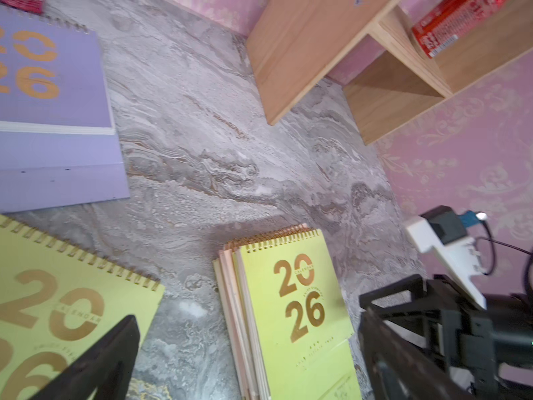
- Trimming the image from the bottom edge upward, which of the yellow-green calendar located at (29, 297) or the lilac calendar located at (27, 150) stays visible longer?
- the lilac calendar
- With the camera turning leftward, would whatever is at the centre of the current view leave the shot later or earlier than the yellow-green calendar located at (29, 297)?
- earlier
